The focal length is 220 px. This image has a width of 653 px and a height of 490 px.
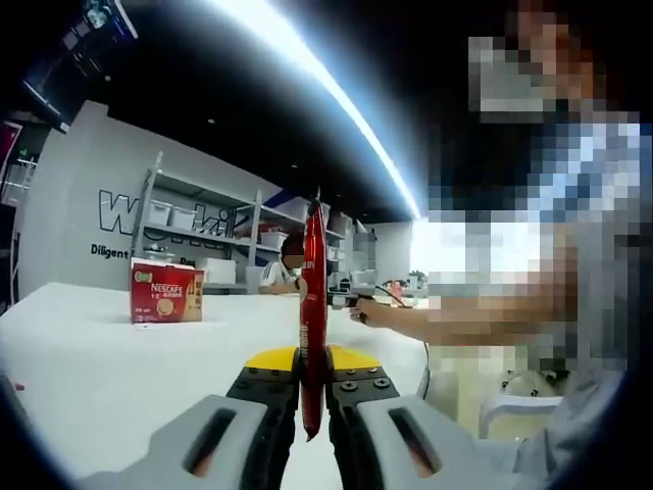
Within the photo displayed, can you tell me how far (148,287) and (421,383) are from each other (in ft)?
2.285

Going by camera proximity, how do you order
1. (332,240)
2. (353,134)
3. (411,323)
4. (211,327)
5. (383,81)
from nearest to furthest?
(411,323)
(211,327)
(383,81)
(353,134)
(332,240)

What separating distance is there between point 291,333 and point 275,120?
2546mm

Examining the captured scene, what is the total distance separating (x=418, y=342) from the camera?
537 millimetres

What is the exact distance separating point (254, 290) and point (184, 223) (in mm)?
1096

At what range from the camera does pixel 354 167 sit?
351.4 centimetres

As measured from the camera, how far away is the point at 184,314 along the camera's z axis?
1.810 feet

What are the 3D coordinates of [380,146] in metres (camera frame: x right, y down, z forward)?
(0.802, -1.319, 2.527)

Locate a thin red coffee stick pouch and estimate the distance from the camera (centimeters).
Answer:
[313,306], 9.8 centimeters

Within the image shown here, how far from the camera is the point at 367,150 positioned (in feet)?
9.779

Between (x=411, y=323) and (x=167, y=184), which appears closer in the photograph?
(x=411, y=323)

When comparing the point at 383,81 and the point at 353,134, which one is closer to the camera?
the point at 383,81

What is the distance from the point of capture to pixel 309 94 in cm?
191.6

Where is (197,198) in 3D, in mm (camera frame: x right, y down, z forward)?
(-1645, -662, 2548)

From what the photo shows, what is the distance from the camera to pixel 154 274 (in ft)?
1.565

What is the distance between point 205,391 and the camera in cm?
23.5

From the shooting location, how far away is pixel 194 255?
262.1 centimetres

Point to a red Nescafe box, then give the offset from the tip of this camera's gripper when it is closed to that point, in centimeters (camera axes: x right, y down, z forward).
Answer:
[165, 292], offset (-44.4, 8.1, 38.1)

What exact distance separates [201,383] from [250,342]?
24.5cm

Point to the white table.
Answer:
[92,368]
